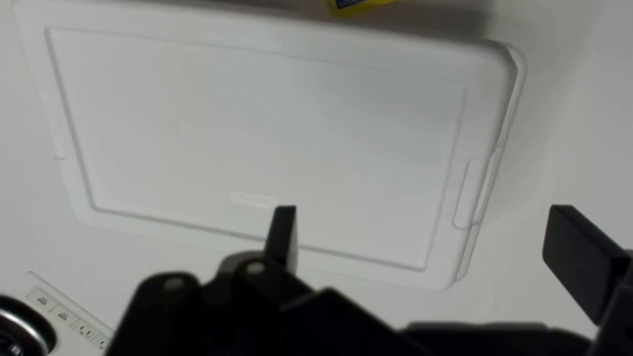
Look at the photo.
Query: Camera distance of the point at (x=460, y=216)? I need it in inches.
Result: 12.8 inches
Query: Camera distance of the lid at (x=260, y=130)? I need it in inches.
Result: 12.7 inches
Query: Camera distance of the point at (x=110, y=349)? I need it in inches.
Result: 3.6 inches
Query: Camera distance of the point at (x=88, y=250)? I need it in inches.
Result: 24.2 inches
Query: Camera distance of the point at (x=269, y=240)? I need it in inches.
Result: 5.2 inches
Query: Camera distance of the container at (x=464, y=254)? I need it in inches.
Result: 13.6 inches
